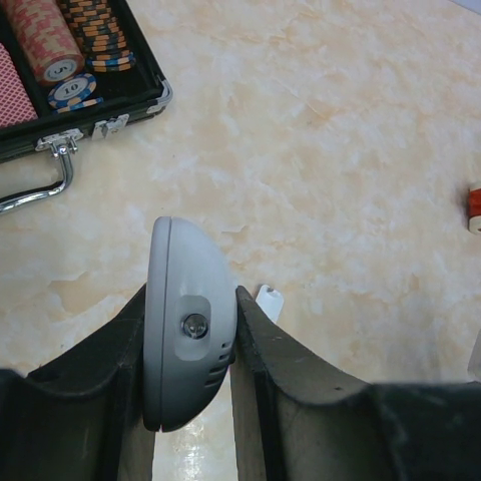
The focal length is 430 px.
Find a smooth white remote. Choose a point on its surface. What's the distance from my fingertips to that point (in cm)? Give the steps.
Where the fingertips would meet: pixel (193, 297), depth ≈ 14.9 cm
Smooth white remote: pixel (182, 261), depth ≈ 8.8 cm
Ahead = object depth − fingertip depth = 8.8 − 14.9 = -6.1 cm
Right of the fingertips ≈ -0.2 cm
Down from the fingertips ≈ -1.5 cm
Straight-line distance = √(ahead² + right² + down²) = √((-6.1)² + (-0.2)² + (-1.5)²) = 6.3 cm
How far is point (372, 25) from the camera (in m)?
0.538
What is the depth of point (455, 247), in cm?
50.0
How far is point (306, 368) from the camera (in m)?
0.080
